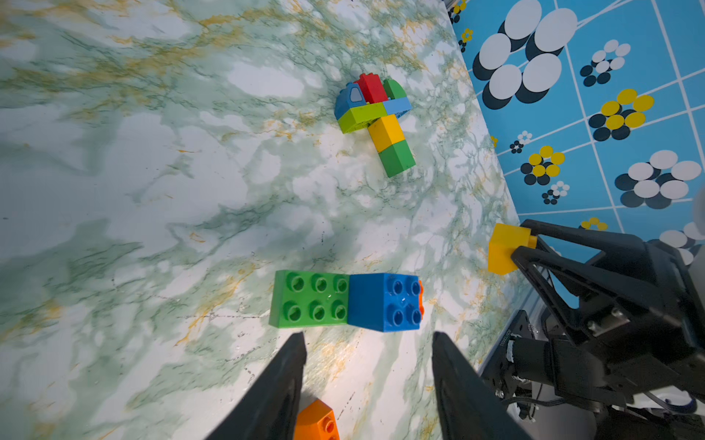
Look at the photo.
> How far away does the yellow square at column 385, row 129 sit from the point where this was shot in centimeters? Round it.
It's 34 centimetres away.
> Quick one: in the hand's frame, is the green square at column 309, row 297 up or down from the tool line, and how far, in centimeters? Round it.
The gripper's vertical error to the green square at column 309, row 297, expressed in its own frame, is 3 centimetres down.
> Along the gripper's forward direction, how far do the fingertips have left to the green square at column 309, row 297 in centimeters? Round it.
Something like 6 centimetres.
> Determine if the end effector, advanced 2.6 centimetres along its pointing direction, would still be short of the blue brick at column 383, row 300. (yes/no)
Yes.
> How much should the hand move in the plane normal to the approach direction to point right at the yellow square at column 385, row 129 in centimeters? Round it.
3 centimetres right and 2 centimetres up, then it's aligned.
